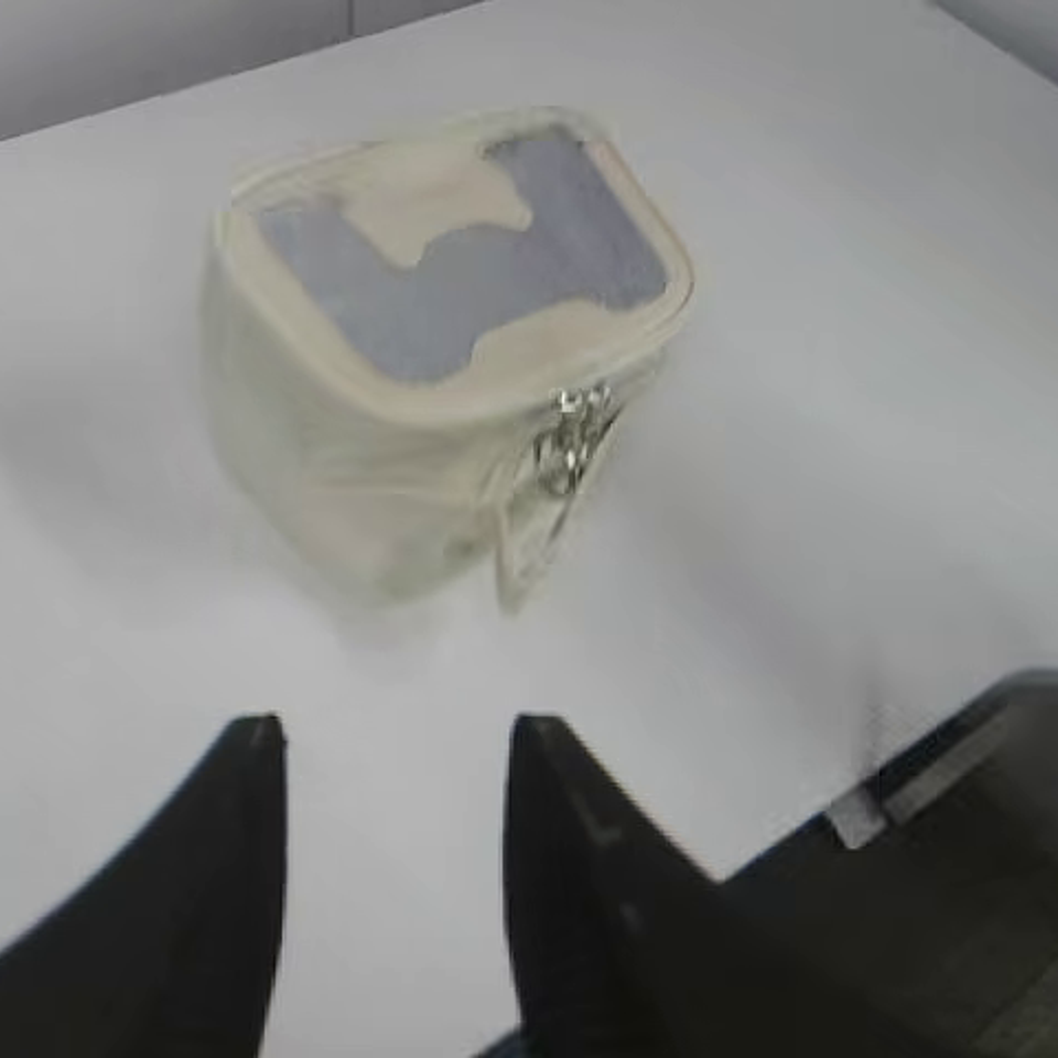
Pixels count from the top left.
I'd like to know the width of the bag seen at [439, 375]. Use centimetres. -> About 19.9 cm
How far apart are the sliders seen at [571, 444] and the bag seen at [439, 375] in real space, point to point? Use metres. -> About 0.078 m
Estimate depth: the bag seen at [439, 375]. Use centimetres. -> About 42.1 cm
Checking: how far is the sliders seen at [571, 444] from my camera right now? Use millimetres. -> About 466 mm
